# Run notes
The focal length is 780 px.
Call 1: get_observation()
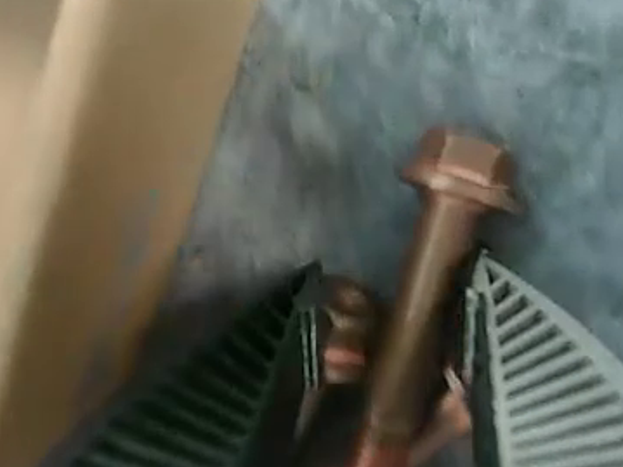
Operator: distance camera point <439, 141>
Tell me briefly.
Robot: Point <439, 141> sits about 12.2cm away.
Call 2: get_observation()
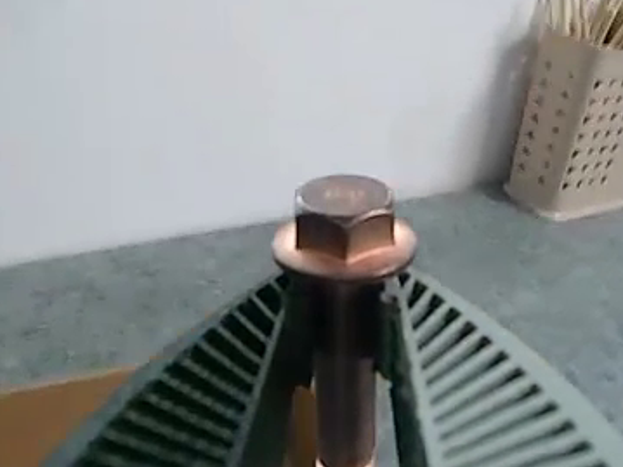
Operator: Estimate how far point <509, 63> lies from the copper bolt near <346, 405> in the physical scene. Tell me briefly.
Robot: 57.2cm or so.
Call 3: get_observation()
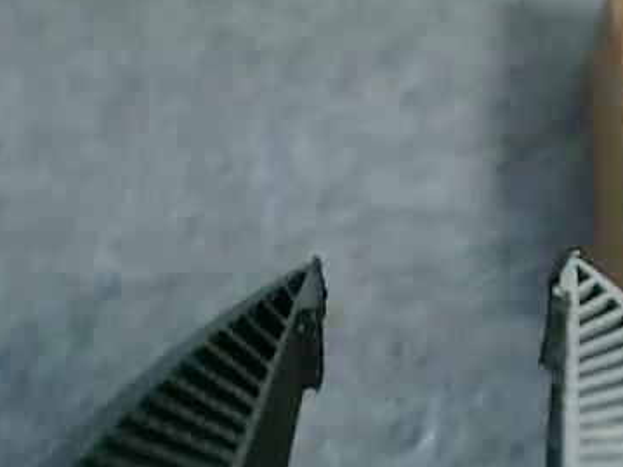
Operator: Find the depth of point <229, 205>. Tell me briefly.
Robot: About 27.8cm from the camera.
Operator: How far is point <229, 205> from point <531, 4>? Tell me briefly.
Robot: Approximately 17.2cm.
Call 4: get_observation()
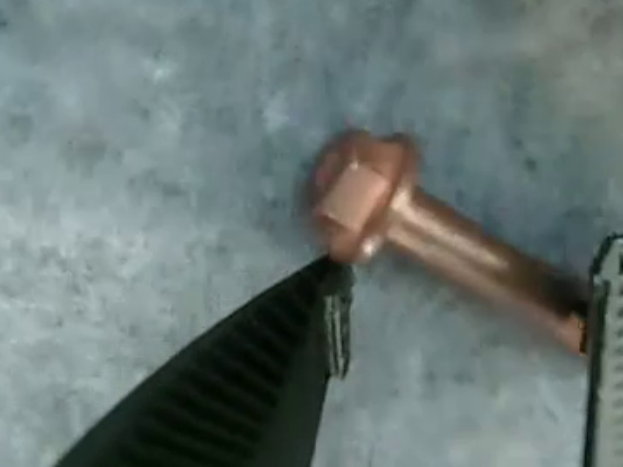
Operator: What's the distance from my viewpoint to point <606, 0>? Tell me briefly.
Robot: 11.9cm from the camera.
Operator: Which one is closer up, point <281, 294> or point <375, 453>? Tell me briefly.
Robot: That would be point <281, 294>.
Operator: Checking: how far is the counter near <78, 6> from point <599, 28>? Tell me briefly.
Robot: 8.2cm or so.
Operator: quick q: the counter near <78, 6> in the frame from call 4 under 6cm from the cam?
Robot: Nope
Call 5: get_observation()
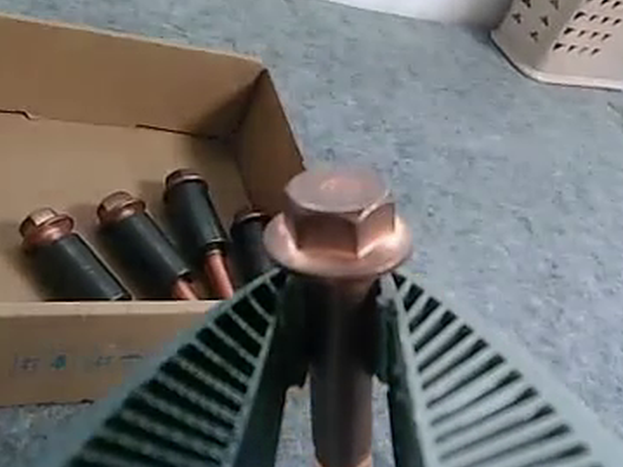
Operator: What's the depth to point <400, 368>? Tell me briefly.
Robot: Roughly 10.5cm from the viewpoint.
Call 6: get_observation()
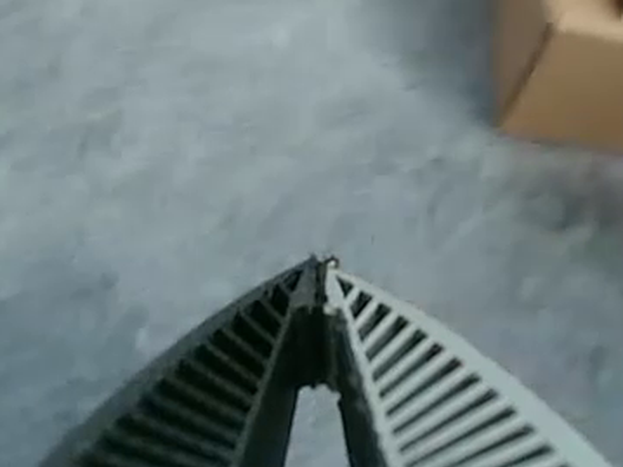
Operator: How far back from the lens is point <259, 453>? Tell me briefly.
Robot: Looks like 9.9cm.
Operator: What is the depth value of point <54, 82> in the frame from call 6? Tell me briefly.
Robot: Roughly 21.8cm from the viewpoint.
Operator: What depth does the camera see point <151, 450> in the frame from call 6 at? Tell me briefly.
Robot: Around 9.2cm.
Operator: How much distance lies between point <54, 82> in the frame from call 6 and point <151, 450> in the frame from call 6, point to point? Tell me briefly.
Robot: ~15.2cm
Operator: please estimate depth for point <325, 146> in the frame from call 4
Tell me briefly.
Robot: It's about 12.8cm away.
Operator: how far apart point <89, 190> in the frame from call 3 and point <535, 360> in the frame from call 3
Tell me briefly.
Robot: Straight line: 16.2cm.
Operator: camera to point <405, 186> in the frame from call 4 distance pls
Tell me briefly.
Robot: Depth: 12.7cm.
